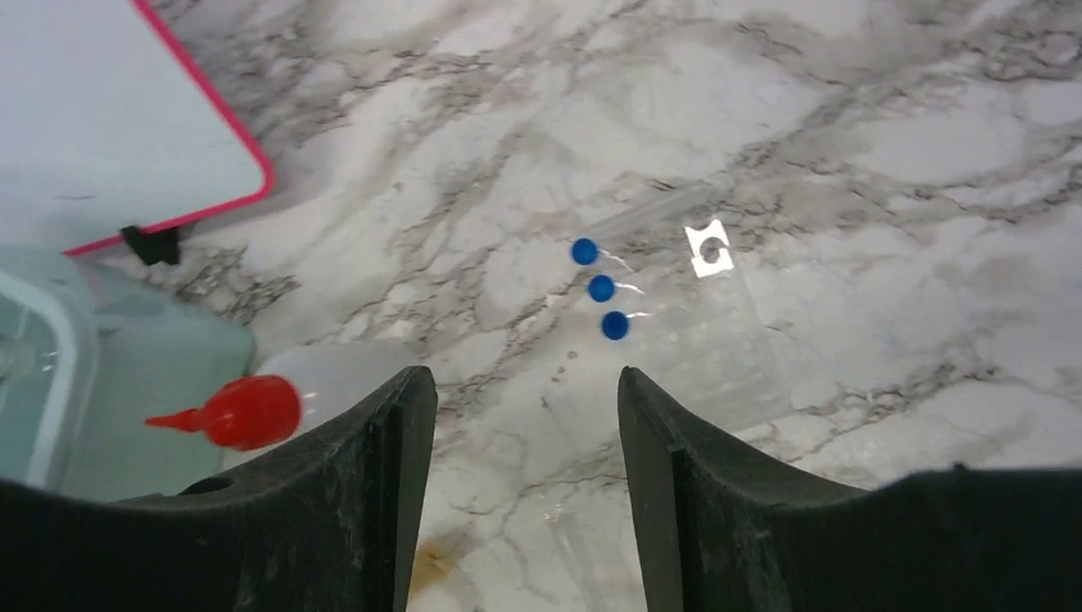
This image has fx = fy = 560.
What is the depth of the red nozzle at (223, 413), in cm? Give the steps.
Real size ≈ 2.5 cm
Endpoints: (217, 393), (234, 448)
Size in the image = sqrt((234 - 217)^2 + (448 - 393)^2) = 58 px
Distance = focal length * real size / size in the image = 560 * 2.5 / 58 = 24.1 cm
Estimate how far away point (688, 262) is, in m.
0.330
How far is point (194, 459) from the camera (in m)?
0.384
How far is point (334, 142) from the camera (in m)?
0.395
